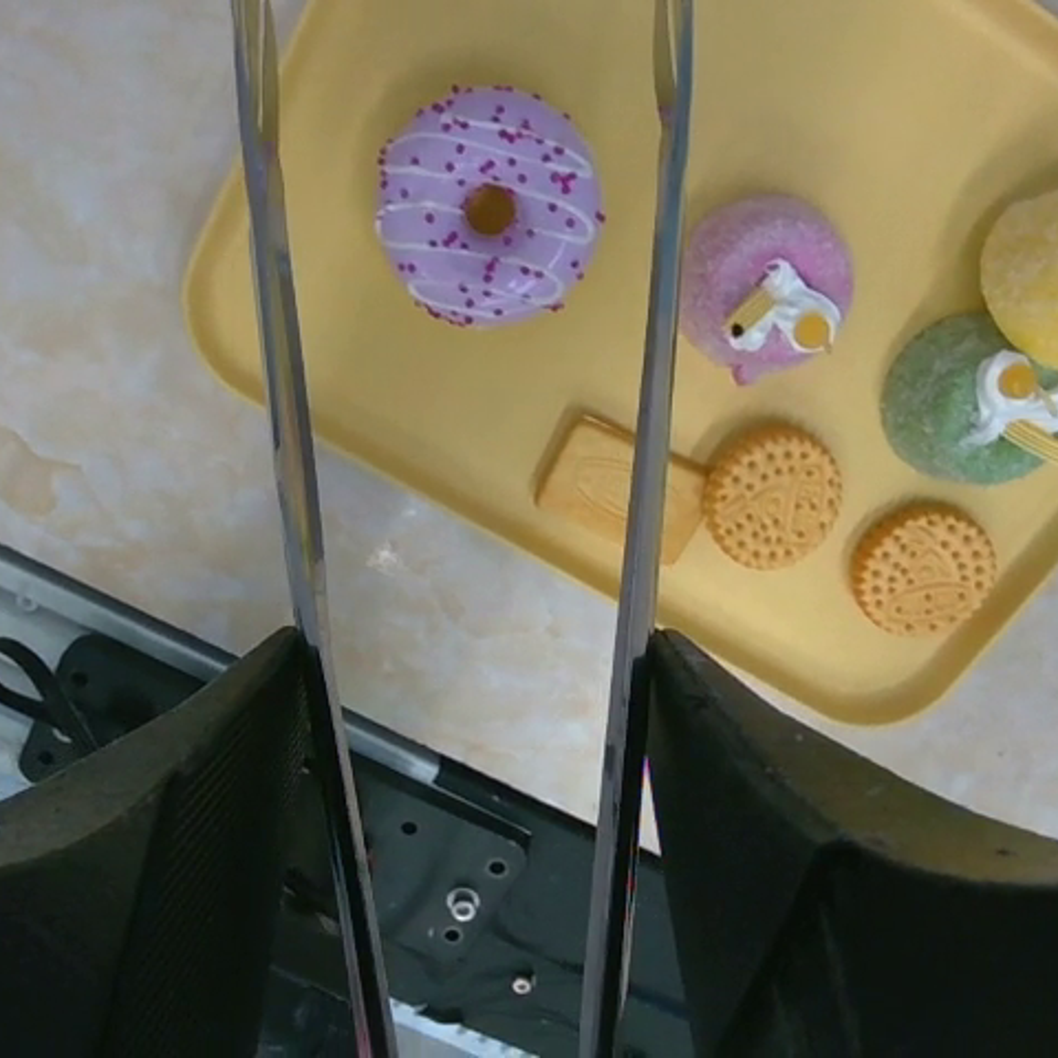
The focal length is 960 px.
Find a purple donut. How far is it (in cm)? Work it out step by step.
Location: (490, 173)
Edges: (490, 87), (490, 325)
Span in the image = 325 - 87 = 238 px
Actual span ≈ 6.6 cm
Depth = focal length * actual span / span in the image = 960 * 6.6 / 238 = 26.6 cm
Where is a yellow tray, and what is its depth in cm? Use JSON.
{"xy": [937, 133], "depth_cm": 29.1}
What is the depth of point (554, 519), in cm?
34.0
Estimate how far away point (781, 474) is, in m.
0.318
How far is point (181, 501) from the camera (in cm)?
34.5
